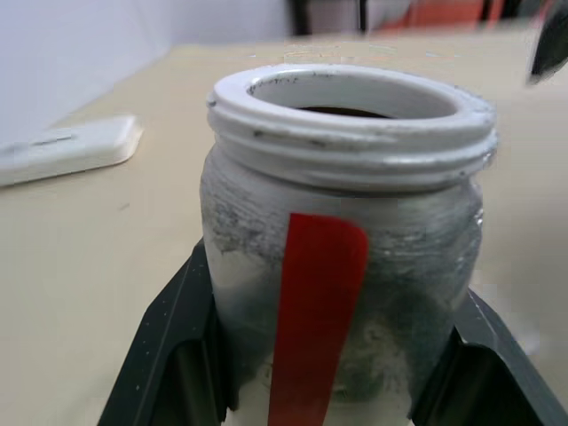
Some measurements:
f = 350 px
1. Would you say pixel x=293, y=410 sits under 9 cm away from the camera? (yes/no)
yes
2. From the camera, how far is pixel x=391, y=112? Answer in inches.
2.6 in or so.
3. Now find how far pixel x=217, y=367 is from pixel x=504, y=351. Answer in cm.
roughly 4.9 cm
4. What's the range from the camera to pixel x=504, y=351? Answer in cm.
I'd estimate 5.8 cm.
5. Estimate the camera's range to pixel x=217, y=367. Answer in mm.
63 mm or so.
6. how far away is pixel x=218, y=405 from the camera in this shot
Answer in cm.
Depth: 6.5 cm.
